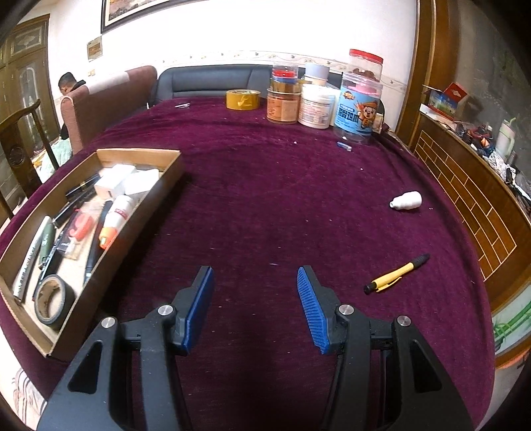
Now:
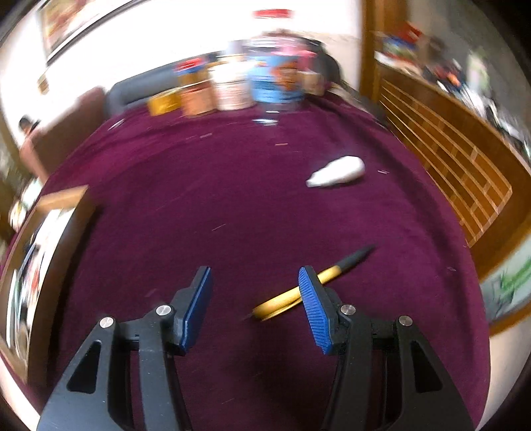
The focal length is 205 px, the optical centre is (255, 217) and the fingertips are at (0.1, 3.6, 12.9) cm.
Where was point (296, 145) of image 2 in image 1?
[371, 172]
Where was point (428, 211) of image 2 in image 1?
[459, 241]
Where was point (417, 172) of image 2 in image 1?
[453, 213]
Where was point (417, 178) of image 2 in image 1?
[453, 217]
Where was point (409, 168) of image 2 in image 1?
[448, 210]
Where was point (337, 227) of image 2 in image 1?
[407, 239]
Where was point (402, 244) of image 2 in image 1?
[443, 259]
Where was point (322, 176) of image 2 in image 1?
[398, 201]
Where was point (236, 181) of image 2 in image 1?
[333, 188]
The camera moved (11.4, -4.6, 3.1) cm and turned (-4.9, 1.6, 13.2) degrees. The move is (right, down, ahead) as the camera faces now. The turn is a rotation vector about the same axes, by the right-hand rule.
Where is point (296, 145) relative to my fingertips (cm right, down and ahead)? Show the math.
Same point in image 1: (371, 172)
Lens distortion: too large to triangulate
Depth by eye ≈ 29.1 cm
Right of the camera ≈ 6.2 cm
Down from the camera ≈ -10.9 cm
From the fingertips = (right, down, depth) - fingertips = (6.2, -10.9, 29.1) - (0.1, 3.6, 12.9) = (6.1, -14.5, 16.2) cm
Between the fingers? no
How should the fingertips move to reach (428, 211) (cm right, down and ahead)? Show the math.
Same point in image 1: (459, 241)
Lens distortion: too large to triangulate
Depth by eye ≈ 17.3 cm
Right of the camera ≈ 20.1 cm
Down from the camera ≈ -0.7 cm
From the fingertips = (right, down, depth) - fingertips = (20.1, -0.7, 17.3) - (0.1, 3.6, 12.9) = (20.0, -4.3, 4.4) cm
Between the fingers? no
